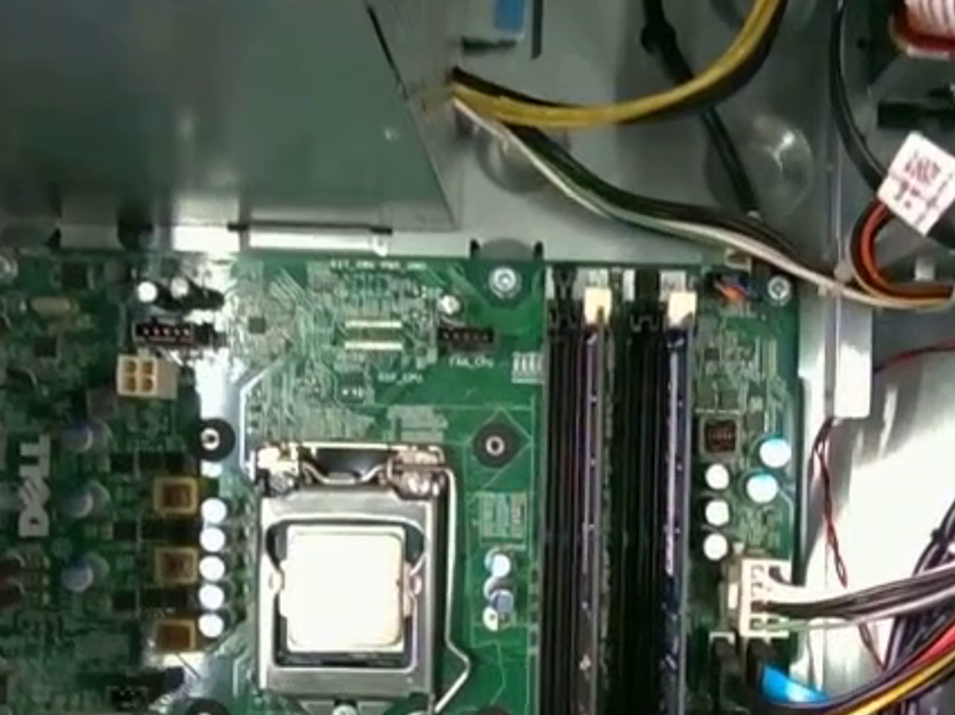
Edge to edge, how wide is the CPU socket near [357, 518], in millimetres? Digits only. 49
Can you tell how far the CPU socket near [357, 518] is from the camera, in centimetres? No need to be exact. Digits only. 23
